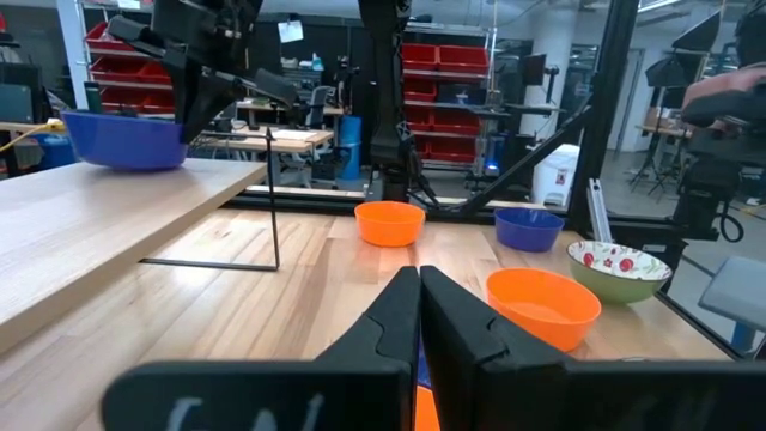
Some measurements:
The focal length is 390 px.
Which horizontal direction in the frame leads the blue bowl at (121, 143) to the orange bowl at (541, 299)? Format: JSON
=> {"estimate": "right"}
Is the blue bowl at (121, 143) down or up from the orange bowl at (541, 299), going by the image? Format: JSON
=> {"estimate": "up"}
